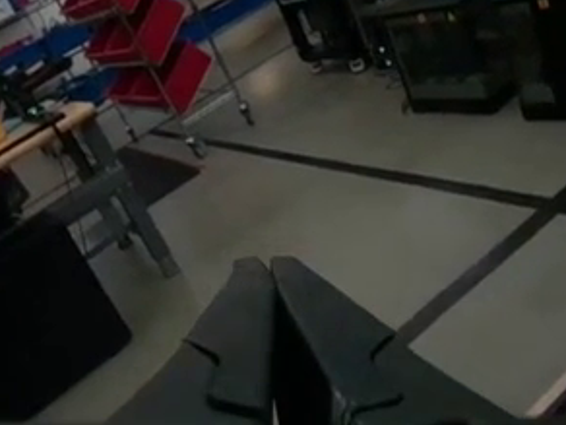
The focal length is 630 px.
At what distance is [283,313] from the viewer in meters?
0.09

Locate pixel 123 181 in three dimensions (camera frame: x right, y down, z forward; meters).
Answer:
(-0.715, -0.138, 2.730)

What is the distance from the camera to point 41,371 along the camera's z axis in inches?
88.32

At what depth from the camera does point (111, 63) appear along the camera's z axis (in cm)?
383.2

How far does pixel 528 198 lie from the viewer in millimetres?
2256

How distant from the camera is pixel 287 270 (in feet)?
0.33

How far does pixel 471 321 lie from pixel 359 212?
85.1cm

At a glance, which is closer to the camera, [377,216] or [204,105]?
[377,216]

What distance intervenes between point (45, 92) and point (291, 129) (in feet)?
4.67

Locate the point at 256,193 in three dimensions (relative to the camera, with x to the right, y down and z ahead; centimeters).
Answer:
(-14.1, -10.0, 317.5)

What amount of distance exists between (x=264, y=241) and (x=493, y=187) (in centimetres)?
92.6

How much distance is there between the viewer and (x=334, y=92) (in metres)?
4.01

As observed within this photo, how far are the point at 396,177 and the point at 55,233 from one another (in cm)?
143.0

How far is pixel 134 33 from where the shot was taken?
11.833 feet

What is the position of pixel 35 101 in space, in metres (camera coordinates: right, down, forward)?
(-1.106, -0.494, 2.673)

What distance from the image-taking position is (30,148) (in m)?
2.35

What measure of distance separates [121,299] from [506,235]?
63.33 inches

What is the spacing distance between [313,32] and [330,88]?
51.6cm

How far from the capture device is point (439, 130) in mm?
2980

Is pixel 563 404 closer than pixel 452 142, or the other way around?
pixel 563 404

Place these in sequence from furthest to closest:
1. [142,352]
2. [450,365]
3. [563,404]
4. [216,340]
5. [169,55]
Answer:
[169,55]
[142,352]
[450,365]
[563,404]
[216,340]

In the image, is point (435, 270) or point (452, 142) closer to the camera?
point (435, 270)

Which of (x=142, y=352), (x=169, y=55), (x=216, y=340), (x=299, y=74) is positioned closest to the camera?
(x=216, y=340)
